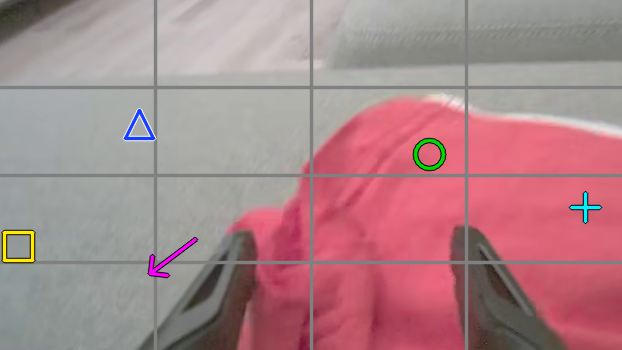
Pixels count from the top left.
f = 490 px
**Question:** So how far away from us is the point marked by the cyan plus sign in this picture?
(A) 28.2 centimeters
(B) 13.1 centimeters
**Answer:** (B)

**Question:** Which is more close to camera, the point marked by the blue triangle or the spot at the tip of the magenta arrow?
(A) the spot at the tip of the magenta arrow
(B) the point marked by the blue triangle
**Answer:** (A)

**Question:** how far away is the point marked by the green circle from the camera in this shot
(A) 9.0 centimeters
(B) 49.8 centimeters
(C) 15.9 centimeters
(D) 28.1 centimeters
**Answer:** (C)

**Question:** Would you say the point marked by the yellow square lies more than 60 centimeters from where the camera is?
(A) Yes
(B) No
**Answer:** (B)

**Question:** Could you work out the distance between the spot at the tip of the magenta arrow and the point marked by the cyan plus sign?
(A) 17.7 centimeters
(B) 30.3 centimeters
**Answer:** (A)

